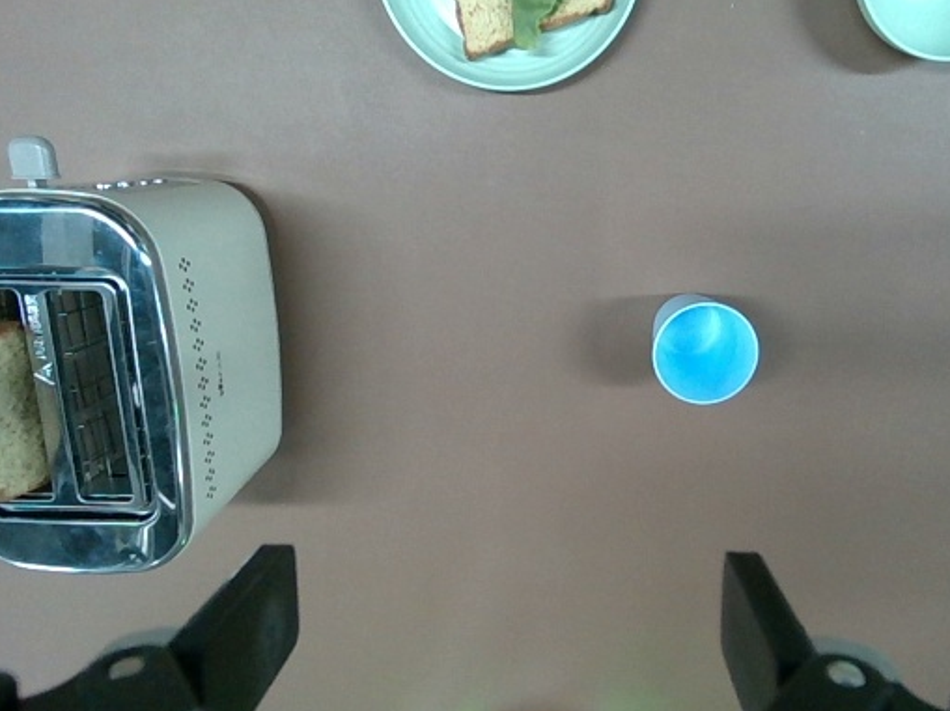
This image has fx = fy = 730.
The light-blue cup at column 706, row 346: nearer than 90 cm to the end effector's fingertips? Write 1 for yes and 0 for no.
1

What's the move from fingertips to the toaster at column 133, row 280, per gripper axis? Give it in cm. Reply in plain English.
Should be 24.2 cm left, 6.1 cm up and 26.9 cm forward.

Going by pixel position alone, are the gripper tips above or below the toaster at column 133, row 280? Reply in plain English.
In the frame, the gripper tips are below the toaster at column 133, row 280.

